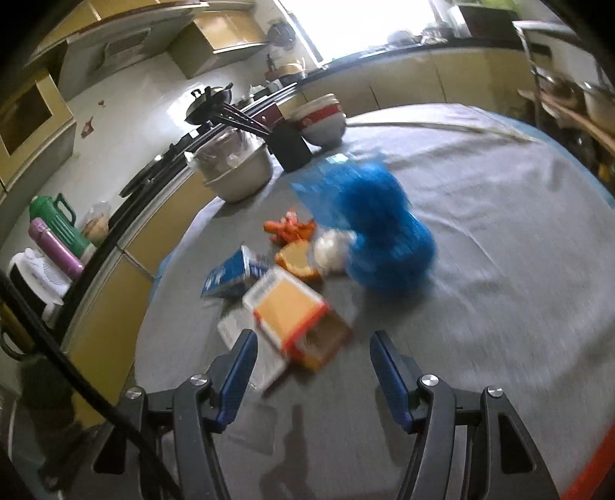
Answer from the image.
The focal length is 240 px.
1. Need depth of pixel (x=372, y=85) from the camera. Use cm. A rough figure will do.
Roughly 105cm.
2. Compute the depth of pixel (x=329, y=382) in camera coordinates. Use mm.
About 173mm.
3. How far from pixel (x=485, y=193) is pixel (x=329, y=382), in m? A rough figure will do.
I get 0.26m.
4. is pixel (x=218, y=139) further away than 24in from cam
No
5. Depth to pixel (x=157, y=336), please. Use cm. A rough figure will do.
Estimated at 33cm.
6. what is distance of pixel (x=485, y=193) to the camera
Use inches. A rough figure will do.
8in.
